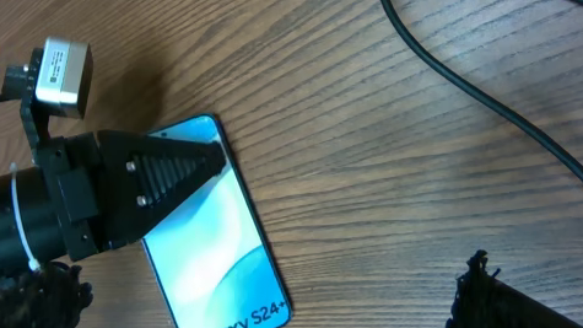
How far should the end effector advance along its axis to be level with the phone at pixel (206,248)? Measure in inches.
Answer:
5.9 inches.
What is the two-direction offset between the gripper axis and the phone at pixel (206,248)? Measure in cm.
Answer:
You'd move 4.5 centimetres to the left and 11.1 centimetres down.
